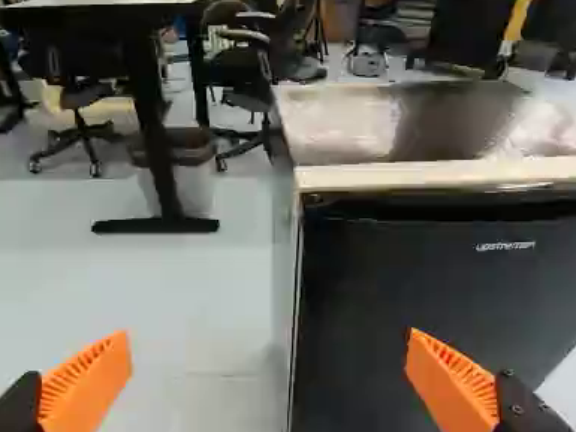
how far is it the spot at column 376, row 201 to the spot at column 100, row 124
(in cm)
Approx. 237cm
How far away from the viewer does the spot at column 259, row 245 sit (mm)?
Approx. 1516mm
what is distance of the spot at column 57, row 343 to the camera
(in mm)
Approx. 1081mm
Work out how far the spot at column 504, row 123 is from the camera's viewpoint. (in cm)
Approx. 55cm
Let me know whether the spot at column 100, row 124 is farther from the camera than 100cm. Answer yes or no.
Yes
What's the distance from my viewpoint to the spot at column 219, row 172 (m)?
Approx. 2.05m
